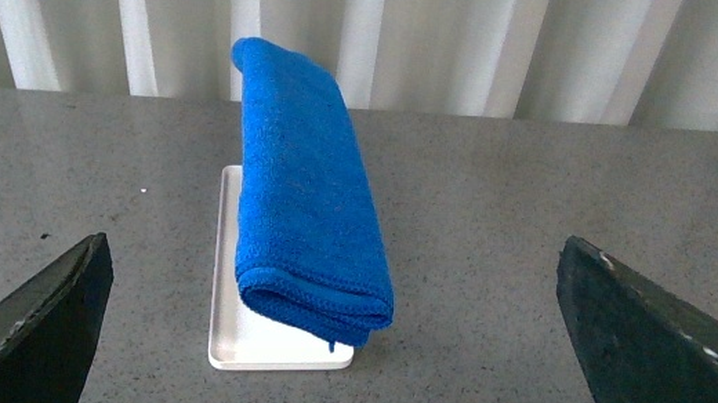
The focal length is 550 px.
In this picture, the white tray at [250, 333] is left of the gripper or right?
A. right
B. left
B
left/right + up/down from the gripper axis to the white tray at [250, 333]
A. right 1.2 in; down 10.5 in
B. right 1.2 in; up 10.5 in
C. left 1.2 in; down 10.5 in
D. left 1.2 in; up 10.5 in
C
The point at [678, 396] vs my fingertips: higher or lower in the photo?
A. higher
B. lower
B
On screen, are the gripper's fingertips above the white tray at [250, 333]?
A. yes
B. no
A
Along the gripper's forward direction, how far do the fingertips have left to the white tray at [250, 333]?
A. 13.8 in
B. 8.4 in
B
